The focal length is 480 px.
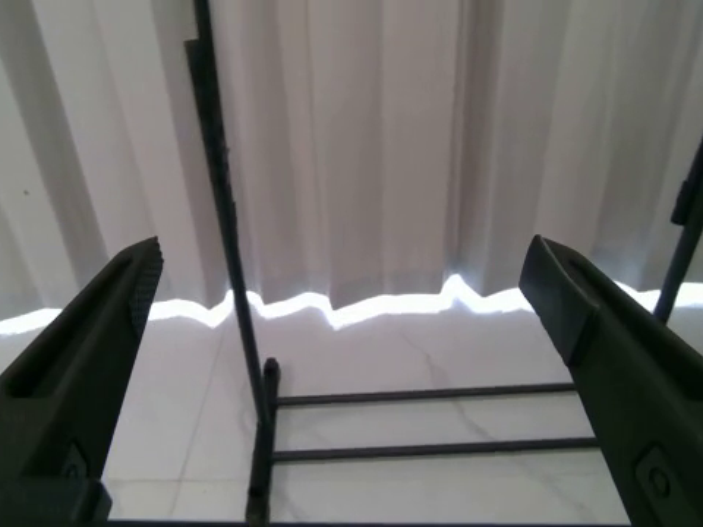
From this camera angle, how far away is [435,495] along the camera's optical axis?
86.4cm

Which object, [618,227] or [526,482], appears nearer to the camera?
[526,482]

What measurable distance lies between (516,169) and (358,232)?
1.365 ft

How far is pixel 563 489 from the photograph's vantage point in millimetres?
877

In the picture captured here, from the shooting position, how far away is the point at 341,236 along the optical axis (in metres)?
1.261

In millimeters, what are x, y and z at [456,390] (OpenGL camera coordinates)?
(224, -278, -1068)

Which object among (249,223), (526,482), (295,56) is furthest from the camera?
(249,223)

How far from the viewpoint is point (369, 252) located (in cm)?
130.5

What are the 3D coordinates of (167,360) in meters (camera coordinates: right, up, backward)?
(-0.462, -0.245, -1.153)

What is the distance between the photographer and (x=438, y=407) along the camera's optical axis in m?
1.036

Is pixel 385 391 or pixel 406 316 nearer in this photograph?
pixel 385 391

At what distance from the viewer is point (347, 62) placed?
1.065 meters

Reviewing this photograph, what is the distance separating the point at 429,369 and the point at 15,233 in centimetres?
114.5

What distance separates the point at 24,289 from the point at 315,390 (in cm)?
91.0

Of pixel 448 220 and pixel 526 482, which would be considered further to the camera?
pixel 448 220

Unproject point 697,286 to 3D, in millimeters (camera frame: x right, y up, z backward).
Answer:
(923, -62, -1373)

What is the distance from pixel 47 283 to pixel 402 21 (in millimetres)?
1161

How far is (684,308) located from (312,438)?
100.8 centimetres

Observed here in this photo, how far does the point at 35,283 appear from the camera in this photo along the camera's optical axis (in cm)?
127.9

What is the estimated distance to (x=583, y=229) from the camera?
4.220 ft

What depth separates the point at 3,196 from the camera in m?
1.155

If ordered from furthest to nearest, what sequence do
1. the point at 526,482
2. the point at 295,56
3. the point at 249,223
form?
the point at 249,223
the point at 295,56
the point at 526,482

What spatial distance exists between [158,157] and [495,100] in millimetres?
805
